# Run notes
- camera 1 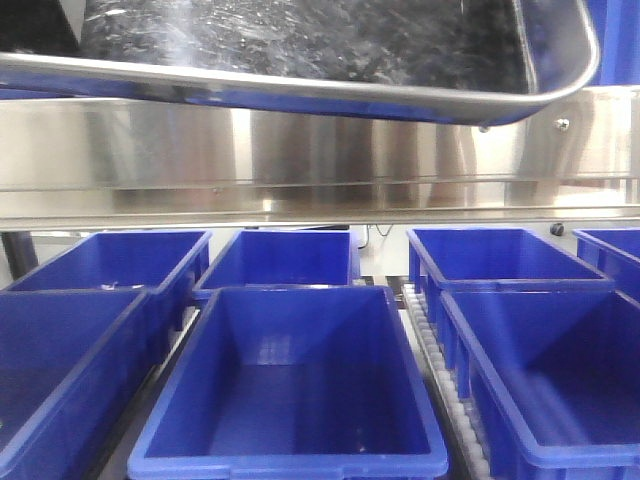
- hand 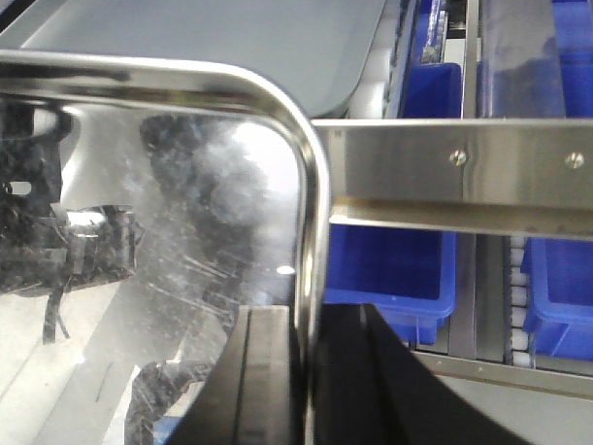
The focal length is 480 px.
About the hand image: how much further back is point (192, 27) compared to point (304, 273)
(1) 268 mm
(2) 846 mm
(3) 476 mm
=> (1)
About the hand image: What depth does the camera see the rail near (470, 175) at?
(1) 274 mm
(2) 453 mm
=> (1)
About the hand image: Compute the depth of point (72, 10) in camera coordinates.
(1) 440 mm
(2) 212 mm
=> (1)
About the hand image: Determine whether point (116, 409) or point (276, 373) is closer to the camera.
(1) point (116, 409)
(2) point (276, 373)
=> (2)
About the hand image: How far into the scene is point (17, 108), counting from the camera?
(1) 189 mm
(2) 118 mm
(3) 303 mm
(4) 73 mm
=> (1)
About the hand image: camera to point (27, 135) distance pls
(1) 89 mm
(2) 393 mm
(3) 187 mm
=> (3)
